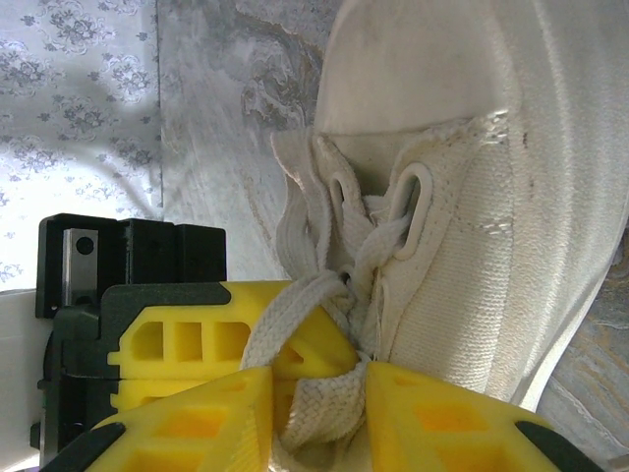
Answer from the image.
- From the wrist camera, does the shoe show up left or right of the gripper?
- right
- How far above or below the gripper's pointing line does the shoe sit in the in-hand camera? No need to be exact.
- up by 40 millimetres
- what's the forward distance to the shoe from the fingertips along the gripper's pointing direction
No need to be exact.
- 7 millimetres
